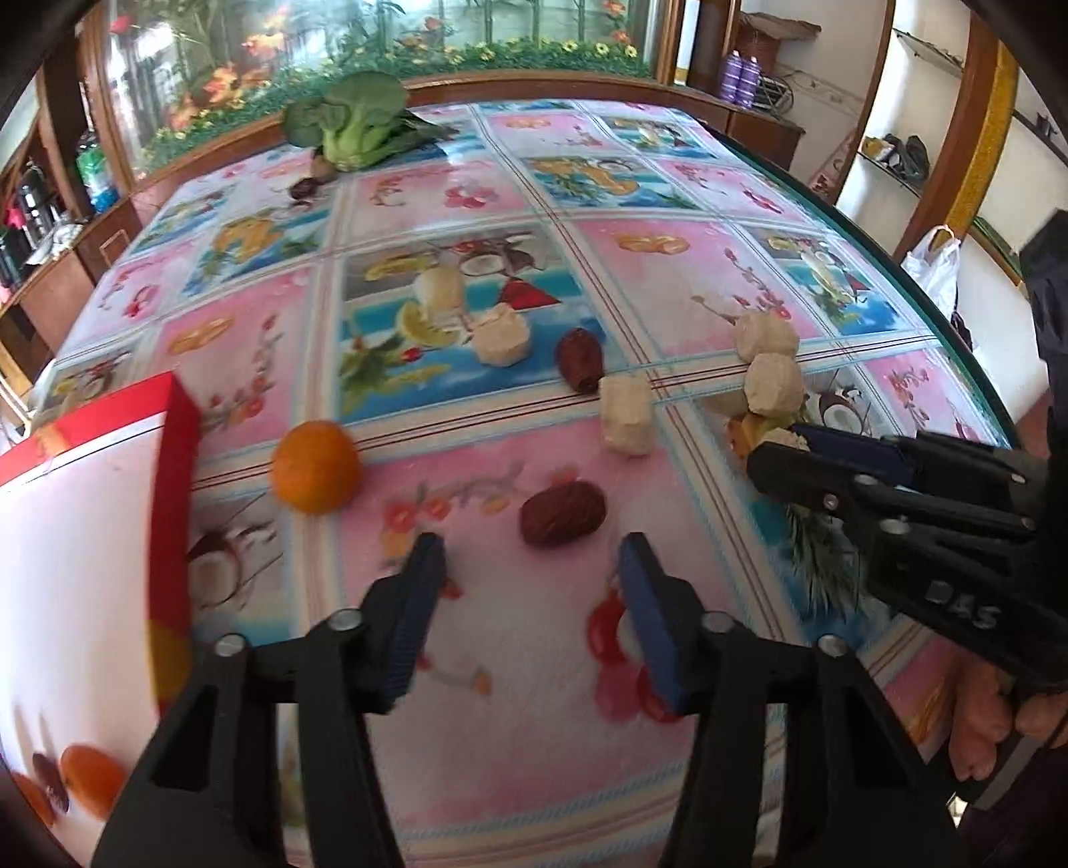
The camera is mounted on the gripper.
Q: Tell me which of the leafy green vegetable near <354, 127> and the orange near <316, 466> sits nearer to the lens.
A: The orange is nearer.
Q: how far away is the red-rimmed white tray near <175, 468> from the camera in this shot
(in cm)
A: 11.5cm or so.
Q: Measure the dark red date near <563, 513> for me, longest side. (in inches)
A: Maybe 1.1in.
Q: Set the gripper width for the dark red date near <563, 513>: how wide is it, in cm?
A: I'd put it at 1.7cm.
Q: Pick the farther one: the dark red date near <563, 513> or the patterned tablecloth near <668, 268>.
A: The patterned tablecloth is the more distant one.
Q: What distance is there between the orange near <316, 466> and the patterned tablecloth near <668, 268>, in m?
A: Straight line: 0.204m.
